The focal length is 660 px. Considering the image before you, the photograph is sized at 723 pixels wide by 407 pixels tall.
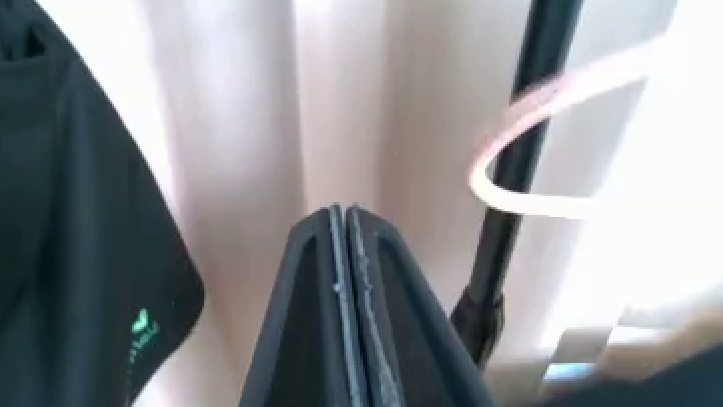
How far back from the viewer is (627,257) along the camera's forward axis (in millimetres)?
915

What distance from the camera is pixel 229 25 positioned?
1.791 ft

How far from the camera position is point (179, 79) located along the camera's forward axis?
557 mm

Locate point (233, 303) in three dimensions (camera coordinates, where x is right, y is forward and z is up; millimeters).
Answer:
(-152, 740, -118)

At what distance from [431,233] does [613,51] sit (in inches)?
10.28

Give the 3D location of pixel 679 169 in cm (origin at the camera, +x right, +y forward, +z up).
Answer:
(38.3, 83.3, 3.9)

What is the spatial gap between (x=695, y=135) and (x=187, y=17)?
0.601 meters

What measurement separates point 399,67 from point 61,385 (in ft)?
1.304

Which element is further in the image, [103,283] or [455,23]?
[455,23]

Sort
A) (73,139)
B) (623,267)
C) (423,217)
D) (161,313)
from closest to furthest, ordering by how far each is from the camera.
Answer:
(73,139)
(161,313)
(423,217)
(623,267)

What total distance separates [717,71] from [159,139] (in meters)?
0.592

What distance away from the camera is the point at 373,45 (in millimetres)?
588

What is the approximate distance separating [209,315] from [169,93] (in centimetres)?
29.3

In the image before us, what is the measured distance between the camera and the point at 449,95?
65.6 cm

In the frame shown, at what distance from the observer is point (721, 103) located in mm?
779

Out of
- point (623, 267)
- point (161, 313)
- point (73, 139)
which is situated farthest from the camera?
point (623, 267)

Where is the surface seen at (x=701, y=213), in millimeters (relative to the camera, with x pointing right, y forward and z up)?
(444, 898, -16)

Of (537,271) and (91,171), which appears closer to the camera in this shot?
(91,171)

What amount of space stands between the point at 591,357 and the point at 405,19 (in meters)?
0.710

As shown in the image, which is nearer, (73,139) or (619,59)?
(73,139)

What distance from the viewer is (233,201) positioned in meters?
0.655

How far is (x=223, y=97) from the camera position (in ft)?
1.914

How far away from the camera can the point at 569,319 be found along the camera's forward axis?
38.11 inches
